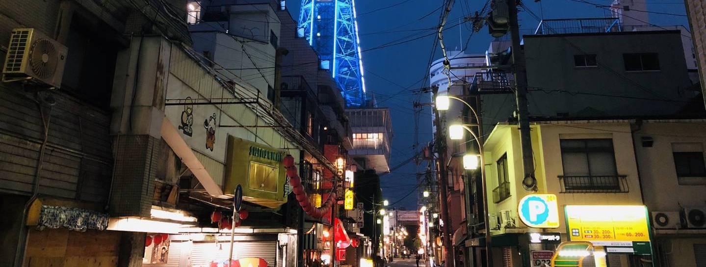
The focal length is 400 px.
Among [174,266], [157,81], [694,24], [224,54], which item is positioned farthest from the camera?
[224,54]

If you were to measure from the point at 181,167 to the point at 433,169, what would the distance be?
43.6 meters

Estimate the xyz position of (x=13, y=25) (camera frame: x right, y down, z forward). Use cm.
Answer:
(-623, -197, 733)

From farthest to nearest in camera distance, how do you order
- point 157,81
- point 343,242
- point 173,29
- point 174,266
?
point 343,242, point 174,266, point 173,29, point 157,81

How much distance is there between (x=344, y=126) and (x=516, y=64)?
1350 inches

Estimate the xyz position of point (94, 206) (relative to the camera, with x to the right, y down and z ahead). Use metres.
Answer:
(-5.65, 1.59, 8.75)

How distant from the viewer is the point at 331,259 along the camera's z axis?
28.3 meters

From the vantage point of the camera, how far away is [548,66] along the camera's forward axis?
2338 centimetres

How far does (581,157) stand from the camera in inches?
736

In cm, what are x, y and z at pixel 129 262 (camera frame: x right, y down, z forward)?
(-543, 313, 973)

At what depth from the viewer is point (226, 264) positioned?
1712 cm

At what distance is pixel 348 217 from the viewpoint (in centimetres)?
4728

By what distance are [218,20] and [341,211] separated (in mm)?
23606

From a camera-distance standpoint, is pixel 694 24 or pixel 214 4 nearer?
pixel 694 24

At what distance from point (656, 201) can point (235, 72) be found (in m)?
23.5

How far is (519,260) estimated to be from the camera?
66.6 ft

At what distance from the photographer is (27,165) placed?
732cm

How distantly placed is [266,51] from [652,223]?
909 inches

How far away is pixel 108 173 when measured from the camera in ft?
30.4

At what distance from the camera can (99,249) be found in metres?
9.08

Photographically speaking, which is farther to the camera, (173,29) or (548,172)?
(548,172)

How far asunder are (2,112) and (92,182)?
2384 millimetres
